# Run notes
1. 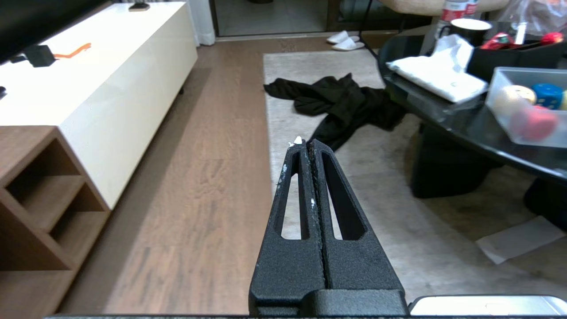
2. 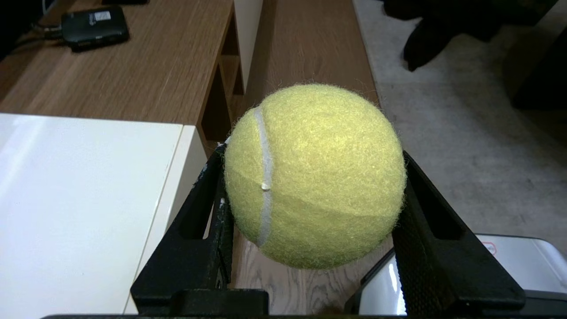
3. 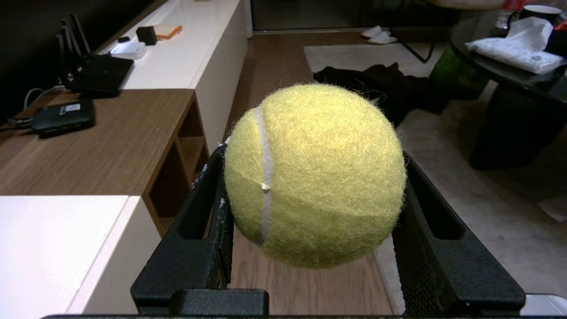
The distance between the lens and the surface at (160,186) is 71.0 centimetres.
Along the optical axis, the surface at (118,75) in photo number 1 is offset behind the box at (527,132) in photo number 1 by 36.7 centimetres.
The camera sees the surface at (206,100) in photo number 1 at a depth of 148.4 centimetres.
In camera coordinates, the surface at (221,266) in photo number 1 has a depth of 80.3 centimetres.
